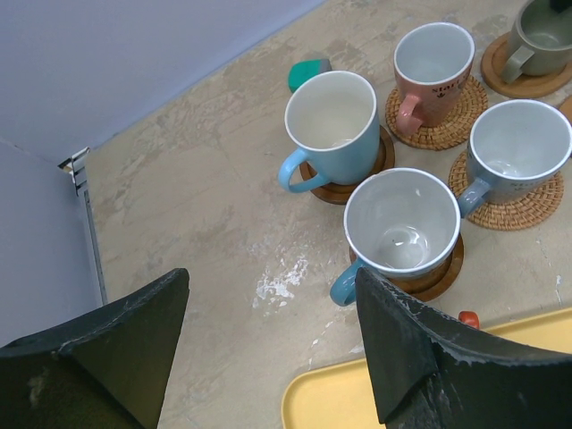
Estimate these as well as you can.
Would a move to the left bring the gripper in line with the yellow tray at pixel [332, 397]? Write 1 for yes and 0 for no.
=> 0
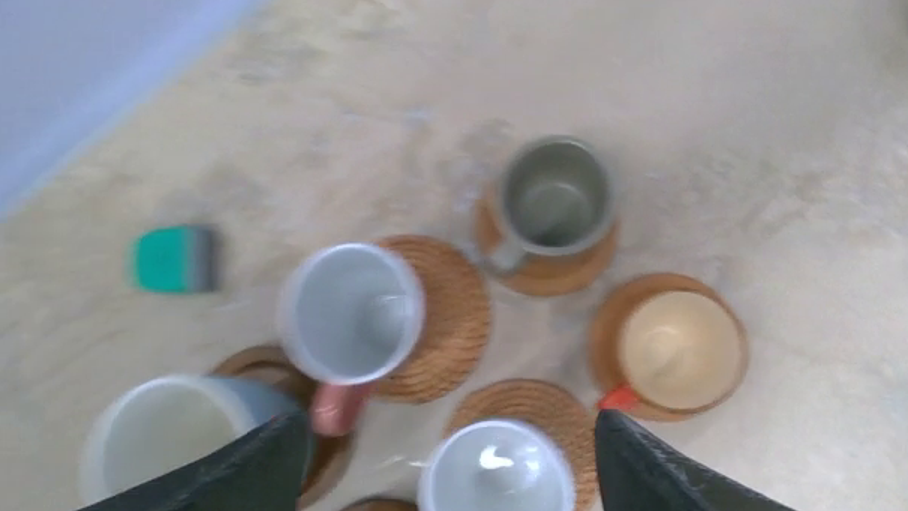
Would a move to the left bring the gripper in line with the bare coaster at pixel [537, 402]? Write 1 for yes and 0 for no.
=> 0
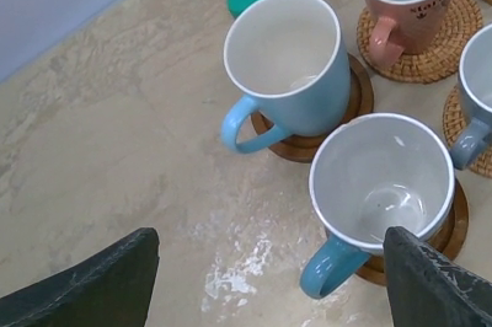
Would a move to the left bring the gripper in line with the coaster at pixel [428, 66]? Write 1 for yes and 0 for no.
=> 0
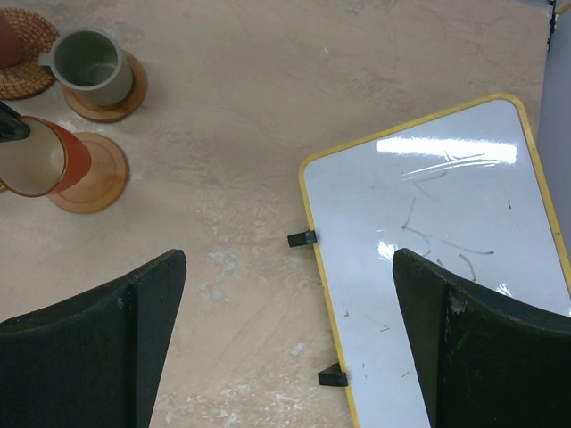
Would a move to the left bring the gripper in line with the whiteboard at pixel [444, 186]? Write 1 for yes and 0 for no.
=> 0
